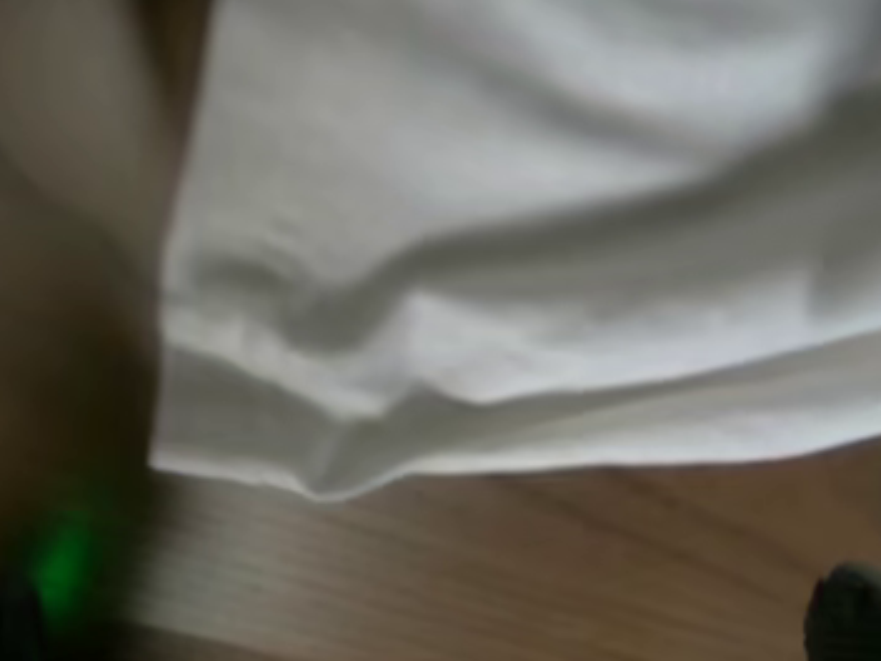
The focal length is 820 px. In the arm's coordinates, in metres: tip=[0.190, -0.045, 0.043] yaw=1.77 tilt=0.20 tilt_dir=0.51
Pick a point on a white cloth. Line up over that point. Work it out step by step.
White cloth: at (709, 161)
Spot straight below the gripper: (404, 315)
Gap right in the picture ≈ 0.045 m
Gap up in the picture ≈ 0.031 m
Picture right, in the arm's axes = (cos(yaw), sin(yaw)) = (cos(1.77), sin(1.77)) = (-0.198, 0.980)
Picture up, in the arm's axes = (-sin(yaw), cos(yaw)) = (-0.980, -0.198)
Move = gap right × picture right + gap up × picture up = 0.045 × (-0.198, 0.980) + 0.031 × (-0.980, -0.198) = (-0.039, 0.038) m
Goal = tip + move = (0.190, -0.045) + (-0.039, 0.038) = (0.151, -0.007) m
Length of the move = √((-0.039)² + 0.038²) = 0.054 m
Lined up before the move (within 0.02 m)? 0.054 ≥ 0.02, so no
